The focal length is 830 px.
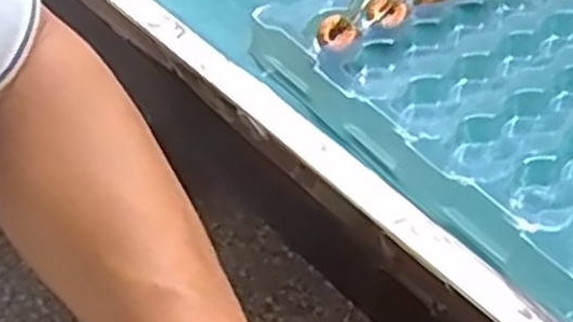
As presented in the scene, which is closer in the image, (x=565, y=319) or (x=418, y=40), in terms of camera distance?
(x=565, y=319)

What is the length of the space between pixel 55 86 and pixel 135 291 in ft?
0.347

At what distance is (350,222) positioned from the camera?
365 mm

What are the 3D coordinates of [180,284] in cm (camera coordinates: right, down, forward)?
(-4.0, 4.7, 31.9)

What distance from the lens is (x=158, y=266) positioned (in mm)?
326

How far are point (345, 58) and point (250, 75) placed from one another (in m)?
0.050

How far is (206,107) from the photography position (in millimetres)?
443

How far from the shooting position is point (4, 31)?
340mm

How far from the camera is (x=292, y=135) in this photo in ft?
1.295

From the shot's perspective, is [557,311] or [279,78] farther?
[279,78]

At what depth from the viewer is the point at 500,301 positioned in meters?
0.321

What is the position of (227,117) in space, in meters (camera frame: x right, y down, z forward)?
(-0.030, -0.022, 0.424)

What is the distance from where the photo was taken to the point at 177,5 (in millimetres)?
485

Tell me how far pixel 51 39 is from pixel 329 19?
140 mm

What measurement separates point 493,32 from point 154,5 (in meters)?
0.191

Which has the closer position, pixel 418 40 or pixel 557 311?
pixel 557 311

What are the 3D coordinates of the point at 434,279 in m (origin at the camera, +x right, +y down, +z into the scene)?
(0.060, 0.048, 0.331)

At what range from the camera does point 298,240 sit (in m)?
0.419

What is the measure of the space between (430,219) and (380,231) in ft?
0.075

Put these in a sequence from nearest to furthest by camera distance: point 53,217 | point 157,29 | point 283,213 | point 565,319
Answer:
point 565,319
point 53,217
point 283,213
point 157,29

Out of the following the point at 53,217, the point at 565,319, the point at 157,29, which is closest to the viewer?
the point at 565,319

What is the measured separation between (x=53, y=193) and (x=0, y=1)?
0.263 feet

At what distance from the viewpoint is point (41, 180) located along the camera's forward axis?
1.170ft
